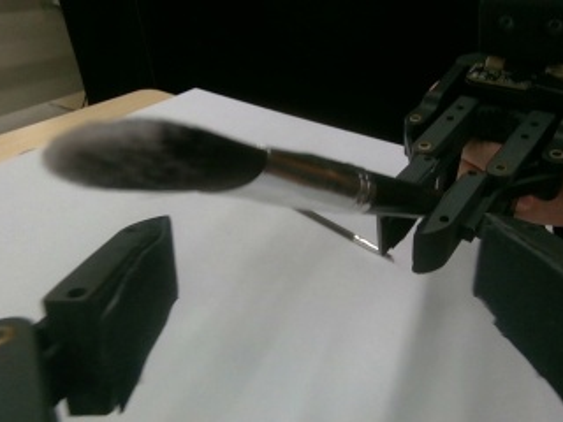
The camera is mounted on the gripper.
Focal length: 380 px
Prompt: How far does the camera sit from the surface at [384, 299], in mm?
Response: 271 mm

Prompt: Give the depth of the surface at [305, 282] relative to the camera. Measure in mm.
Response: 279 mm

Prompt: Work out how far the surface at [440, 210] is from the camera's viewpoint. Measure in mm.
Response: 135 mm

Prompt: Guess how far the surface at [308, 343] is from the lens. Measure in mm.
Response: 236 mm

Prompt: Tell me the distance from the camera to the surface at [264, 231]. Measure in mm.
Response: 323 mm

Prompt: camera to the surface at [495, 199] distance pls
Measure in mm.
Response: 147 mm

